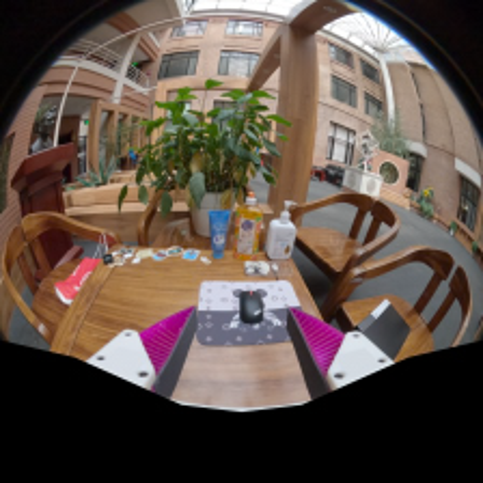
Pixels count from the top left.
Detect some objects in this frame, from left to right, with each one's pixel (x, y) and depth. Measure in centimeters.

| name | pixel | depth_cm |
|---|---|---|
| wooden chair | [180, 231] | 115.5 |
| gray mouse pad | [216, 322] | 39.2 |
| blue tube | [218, 221] | 57.0 |
| orange liquid bottle | [249, 216] | 55.4 |
| black computer mouse | [251, 311] | 39.8 |
| white pump bottle | [281, 233] | 59.1 |
| wooden chair | [337, 253] | 105.3 |

